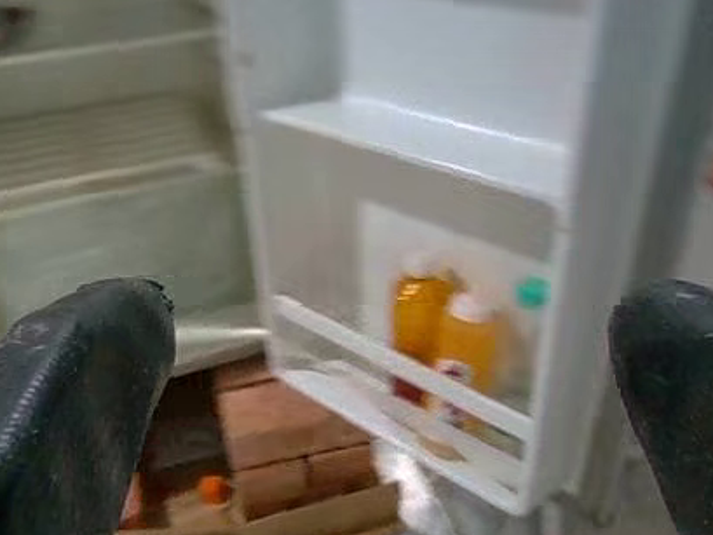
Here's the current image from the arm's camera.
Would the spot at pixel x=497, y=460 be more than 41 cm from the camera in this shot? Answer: yes
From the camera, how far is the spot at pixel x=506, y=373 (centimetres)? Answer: approximately 66.9 cm
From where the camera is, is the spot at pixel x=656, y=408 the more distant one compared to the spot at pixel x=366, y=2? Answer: no
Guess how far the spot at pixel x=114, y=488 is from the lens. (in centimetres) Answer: approximately 8.2 cm
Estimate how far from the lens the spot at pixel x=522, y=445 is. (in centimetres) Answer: approximately 65.1 cm
